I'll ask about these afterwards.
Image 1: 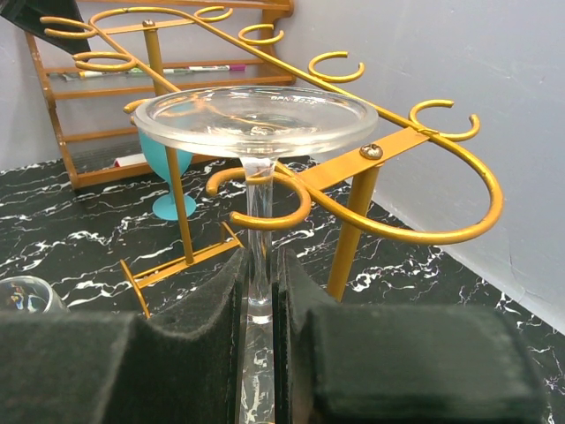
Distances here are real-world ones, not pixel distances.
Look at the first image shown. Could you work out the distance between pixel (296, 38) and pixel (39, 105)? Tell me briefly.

About 543 millimeters apart.

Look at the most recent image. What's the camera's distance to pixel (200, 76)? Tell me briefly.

I'd say 747 millimeters.

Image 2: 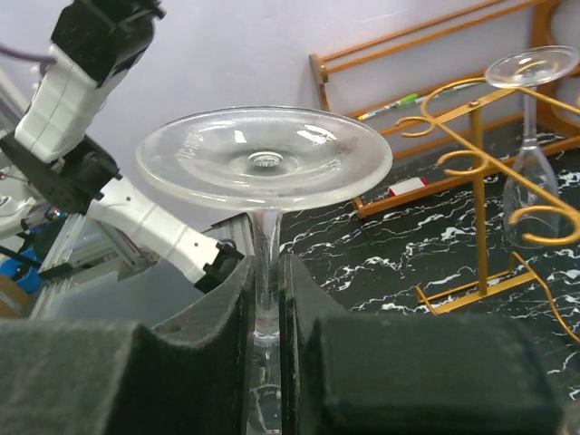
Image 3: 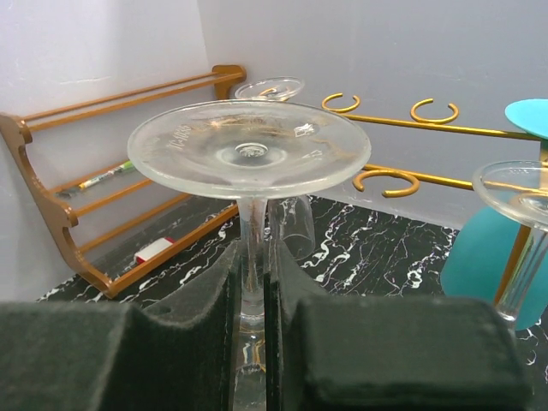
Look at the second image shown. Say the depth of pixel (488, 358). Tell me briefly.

Around 32 millimeters.

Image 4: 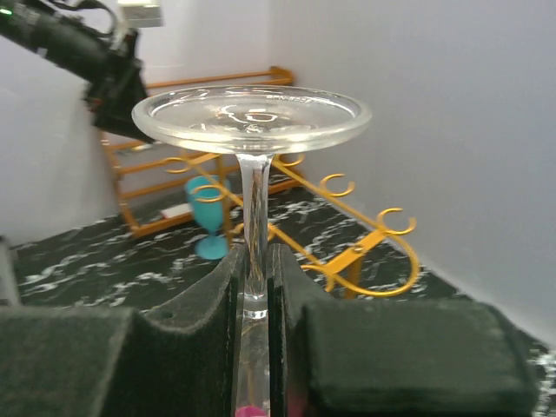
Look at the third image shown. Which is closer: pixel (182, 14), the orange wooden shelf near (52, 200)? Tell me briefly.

The orange wooden shelf near (52, 200) is closer.

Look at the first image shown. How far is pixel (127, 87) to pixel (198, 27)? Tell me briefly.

It's about 219 millimeters.

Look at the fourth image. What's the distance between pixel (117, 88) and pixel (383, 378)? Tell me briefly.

466 millimeters

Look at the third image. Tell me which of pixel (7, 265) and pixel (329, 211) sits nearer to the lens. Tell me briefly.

Closer: pixel (7, 265)

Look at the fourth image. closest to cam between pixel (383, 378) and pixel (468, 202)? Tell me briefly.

Pixel (383, 378) is closer.

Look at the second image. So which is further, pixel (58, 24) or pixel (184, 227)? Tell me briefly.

Pixel (184, 227) is deeper.

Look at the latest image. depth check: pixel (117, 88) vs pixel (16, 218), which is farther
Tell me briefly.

Pixel (16, 218), by depth.

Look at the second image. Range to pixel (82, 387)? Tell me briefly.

Close to 30 millimeters.

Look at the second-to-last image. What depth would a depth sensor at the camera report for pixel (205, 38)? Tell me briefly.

825 millimeters.

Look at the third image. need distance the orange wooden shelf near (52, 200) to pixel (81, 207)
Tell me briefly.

Estimated: 76 millimeters.

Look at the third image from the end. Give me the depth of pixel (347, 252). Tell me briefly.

696 millimeters from the camera.

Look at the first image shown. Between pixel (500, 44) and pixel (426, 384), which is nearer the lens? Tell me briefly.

Pixel (426, 384), I think.

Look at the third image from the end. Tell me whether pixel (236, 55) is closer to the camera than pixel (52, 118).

no

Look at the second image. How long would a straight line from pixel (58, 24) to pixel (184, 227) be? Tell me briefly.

approx 303 millimeters

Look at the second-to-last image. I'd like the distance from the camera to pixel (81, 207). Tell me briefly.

Estimated at 616 millimeters.

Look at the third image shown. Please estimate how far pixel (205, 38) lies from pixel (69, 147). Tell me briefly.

They're about 423 millimeters apart.

